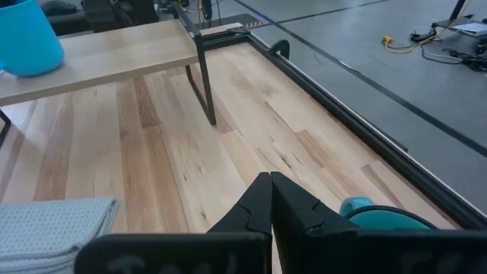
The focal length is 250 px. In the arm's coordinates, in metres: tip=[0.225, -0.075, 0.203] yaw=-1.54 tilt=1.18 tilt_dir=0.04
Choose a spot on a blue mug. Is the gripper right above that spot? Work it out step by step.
Blue mug: at (27, 36)
Going straight down, the gripper lands: below the image
Error right in the image ≈ -0.308 m
Error up in the image ≈ 0.268 m
Image right, in the arm's axes = (cos(yaw), sin(yaw)) = (cos(-1.54), sin(-1.54)) = (0.031, -1.000)
Image up, in the arm's axes = (-sin(yaw), cos(yaw)) = (1.000, 0.031)
Move = error right × image right + error up × image up = -0.308 × (0.031, -1.000) + 0.268 × (1.000, 0.031) = (0.258, 0.316) m
New position = tip + move = (0.225, -0.075) + (0.258, 0.316) = (0.483, 0.241) m
Length of the move = √(0.258² + 0.316²) = 0.408 m
Lined up (within 0.02 m)? 0.408 ≥ 0.02, so no
